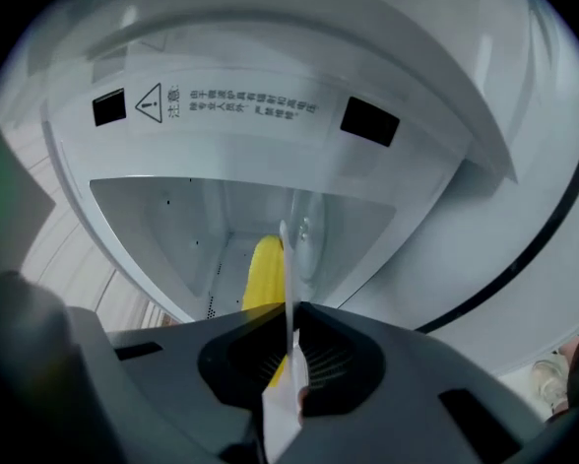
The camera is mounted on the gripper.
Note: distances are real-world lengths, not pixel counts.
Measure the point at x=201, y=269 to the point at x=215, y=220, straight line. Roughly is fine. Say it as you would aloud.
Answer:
one hundred thirty-two millimetres
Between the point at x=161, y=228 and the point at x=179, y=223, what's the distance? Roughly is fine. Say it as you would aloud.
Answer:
forty-five millimetres
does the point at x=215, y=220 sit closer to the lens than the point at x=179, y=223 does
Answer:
nope
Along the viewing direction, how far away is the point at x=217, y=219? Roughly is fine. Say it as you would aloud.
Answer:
three hundred sixty millimetres
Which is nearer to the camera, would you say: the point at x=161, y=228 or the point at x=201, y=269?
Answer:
the point at x=161, y=228
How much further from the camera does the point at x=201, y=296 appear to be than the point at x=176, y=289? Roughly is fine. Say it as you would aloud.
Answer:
seventy-six millimetres
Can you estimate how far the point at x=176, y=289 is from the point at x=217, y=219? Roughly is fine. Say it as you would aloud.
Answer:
two hundred twenty-three millimetres
